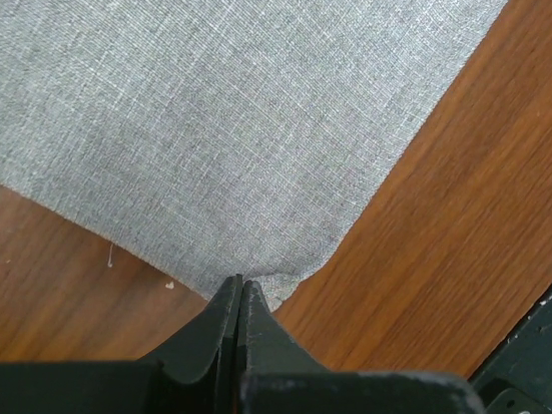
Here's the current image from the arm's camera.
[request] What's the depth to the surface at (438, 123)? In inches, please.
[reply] 7.0in
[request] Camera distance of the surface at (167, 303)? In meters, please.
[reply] 0.166m
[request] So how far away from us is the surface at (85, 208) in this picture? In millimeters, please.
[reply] 143mm
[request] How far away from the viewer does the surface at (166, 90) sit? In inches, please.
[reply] 5.5in
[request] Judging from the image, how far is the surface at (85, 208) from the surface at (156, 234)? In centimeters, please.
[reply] 2.8cm
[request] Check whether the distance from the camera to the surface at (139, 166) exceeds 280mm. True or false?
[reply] false
